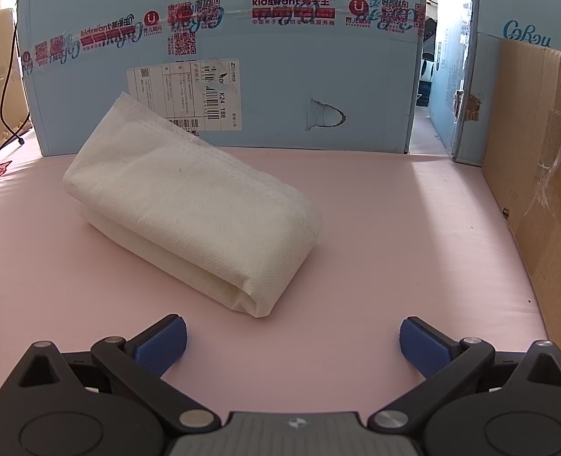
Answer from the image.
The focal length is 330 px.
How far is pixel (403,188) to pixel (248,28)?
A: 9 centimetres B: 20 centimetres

B

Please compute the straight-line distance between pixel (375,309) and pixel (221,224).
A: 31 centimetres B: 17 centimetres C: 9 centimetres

C

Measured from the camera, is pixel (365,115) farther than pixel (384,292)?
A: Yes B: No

A

